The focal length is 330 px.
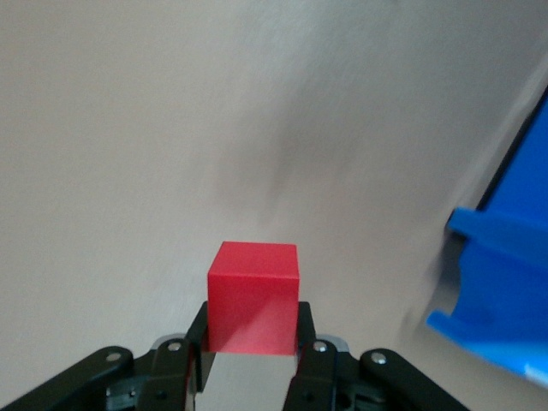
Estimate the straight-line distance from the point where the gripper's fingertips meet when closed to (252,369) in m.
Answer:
0.152

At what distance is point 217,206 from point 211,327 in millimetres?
147

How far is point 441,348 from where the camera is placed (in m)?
0.289

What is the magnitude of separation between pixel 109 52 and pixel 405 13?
226mm

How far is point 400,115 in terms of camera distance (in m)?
0.258

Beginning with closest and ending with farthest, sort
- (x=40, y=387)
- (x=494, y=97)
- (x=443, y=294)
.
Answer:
(x=40, y=387) → (x=494, y=97) → (x=443, y=294)

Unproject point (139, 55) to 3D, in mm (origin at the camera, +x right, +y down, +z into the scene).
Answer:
(-105, -117, 251)

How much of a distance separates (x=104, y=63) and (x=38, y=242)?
157 mm

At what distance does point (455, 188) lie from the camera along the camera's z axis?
0.267m

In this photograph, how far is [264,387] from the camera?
0.296 metres

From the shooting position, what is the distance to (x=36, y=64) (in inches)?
9.92

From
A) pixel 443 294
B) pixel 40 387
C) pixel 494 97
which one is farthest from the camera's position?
pixel 443 294

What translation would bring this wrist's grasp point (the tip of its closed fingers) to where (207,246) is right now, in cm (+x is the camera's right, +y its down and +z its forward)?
(-4.7, -3.2, 11.1)

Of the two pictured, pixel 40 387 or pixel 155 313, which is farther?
pixel 155 313

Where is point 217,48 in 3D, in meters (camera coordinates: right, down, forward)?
(-0.045, -0.122, 0.250)

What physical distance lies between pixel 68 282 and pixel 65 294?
0.43 inches

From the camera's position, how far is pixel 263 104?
0.257 m

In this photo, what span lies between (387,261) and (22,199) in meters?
0.304

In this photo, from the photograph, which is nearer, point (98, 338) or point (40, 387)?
point (40, 387)

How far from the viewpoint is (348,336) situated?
0.288 meters

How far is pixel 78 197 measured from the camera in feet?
0.880

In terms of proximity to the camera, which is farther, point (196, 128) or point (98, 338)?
point (98, 338)

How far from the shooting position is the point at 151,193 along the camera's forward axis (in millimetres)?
268

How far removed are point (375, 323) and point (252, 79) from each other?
22.6 cm

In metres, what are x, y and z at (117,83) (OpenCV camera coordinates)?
(-0.123, -0.097, 0.254)

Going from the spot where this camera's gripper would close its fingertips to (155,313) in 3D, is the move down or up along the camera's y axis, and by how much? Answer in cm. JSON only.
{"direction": "down", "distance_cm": 2.8}

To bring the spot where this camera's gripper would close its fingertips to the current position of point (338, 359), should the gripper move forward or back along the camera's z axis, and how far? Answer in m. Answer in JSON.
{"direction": "back", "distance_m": 0.047}
